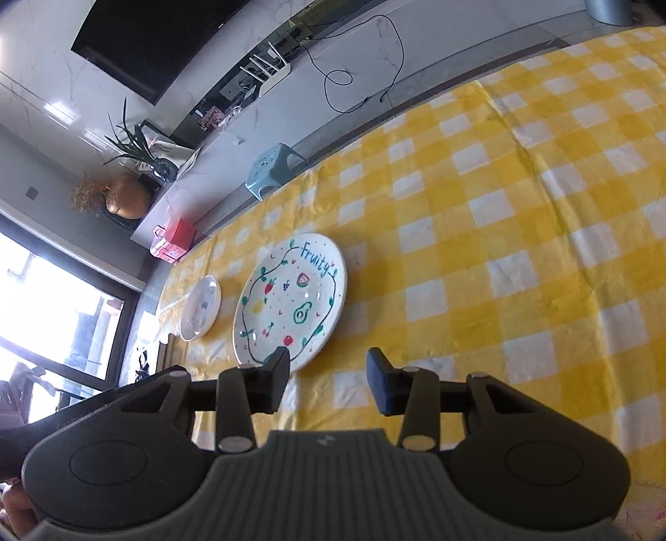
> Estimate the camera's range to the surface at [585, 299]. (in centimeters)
13.4 centimeters
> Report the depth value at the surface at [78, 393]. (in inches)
62.0 inches
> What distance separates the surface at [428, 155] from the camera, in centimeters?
26.4 centimeters
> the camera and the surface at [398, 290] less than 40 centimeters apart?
yes
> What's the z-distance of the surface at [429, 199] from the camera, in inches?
9.5 inches
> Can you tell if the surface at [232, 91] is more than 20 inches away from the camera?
yes
